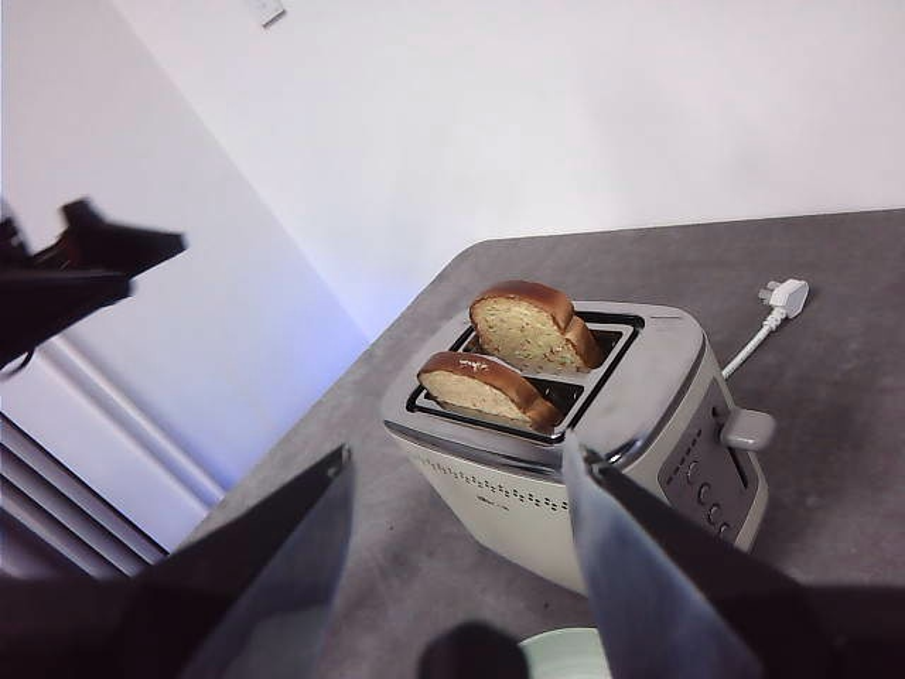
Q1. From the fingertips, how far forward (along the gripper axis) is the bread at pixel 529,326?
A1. 322 mm

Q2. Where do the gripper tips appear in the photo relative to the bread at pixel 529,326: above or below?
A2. below

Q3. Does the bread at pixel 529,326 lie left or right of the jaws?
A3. right

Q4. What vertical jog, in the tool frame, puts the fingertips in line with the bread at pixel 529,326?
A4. down: 88 mm

